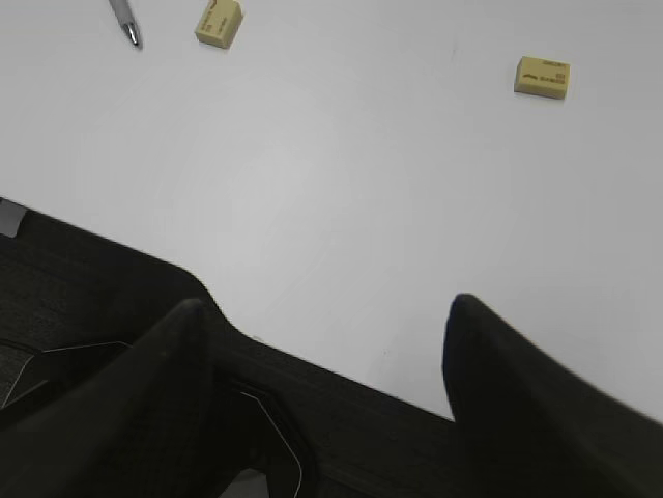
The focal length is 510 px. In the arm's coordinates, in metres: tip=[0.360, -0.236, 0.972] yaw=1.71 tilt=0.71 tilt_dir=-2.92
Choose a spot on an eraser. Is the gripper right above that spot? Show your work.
Eraser: pixel (540, 77)
Where the gripper would land: (344, 360)
Gap right in the picture ≈ 0.132 m
Gap up in the picture ≈ 0.180 m
Picture right, in the arm's axes = (cos(yaw), sin(yaw)) = (cos(1.71), sin(1.71)) = (-0.139, 0.990)
Picture up, in the arm's axes = (-sin(yaw), cos(yaw)) = (-0.990, -0.139)
Move = gap right · picture right + gap up · picture up = 0.132 · (-0.139, 0.990) + 0.180 · (-0.990, -0.139) = (-0.197, 0.106) m
Goal = tip + move = (0.360, -0.236) + (-0.197, 0.106) = (0.163, -0.130) m
Length of the move = √((-0.197)² + 0.106²) = 0.224 m
Lined up (within 0.02 m)? 0.224 ≥ 0.02, so no
